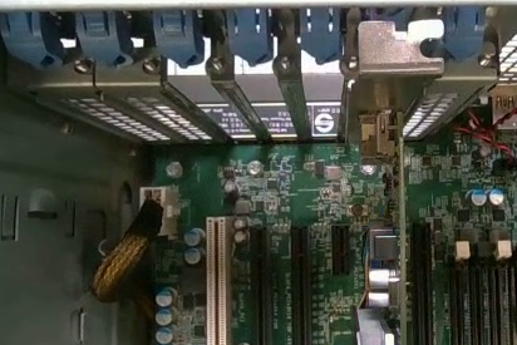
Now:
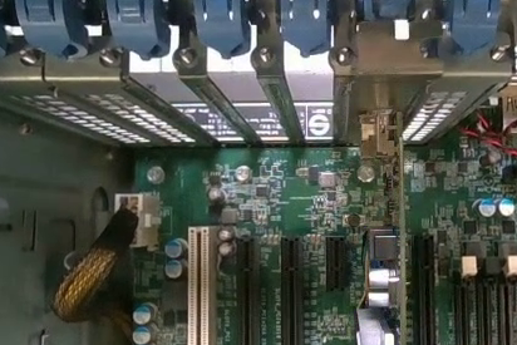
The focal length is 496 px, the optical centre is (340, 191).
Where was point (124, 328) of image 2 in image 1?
[147, 310]
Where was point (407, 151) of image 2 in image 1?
[405, 146]
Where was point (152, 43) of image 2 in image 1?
[190, 53]
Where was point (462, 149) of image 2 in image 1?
[455, 144]
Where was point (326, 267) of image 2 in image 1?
[332, 253]
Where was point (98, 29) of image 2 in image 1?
[140, 41]
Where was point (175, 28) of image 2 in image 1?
[207, 40]
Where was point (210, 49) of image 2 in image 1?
[237, 57]
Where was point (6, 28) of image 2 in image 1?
[62, 40]
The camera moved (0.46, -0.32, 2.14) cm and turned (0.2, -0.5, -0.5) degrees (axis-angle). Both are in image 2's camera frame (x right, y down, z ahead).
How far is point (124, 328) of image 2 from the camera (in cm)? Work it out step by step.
In image 1: (147, 310)
Lens distortion: small
Corrected for the turn = (147, 310) rotated by (-0.2, 0.5, 0.5) degrees = (151, 310)
Shift in x = 151 - 124 = 27 px
Pixels from centre = 151 - 340 = -189 px
Depth = (focal length * move right - pixels from centre * move ahead) / shift = (496 * 0.46 - (-189) * 2.14) / 27 = (228.16 - (-404.46)) / 27 = 632.62 / 27 = 23.4 cm
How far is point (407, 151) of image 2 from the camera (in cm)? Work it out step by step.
In image 1: (405, 146)
Lens distortion: small
Corrected for the turn = (405, 146) rotated by (-0.2, 0.5, 0.5) degrees = (410, 148)
Shift in x = 410 - 407 = 3 px, too small to triangulate
Estimated depth ~ 24.0 cm
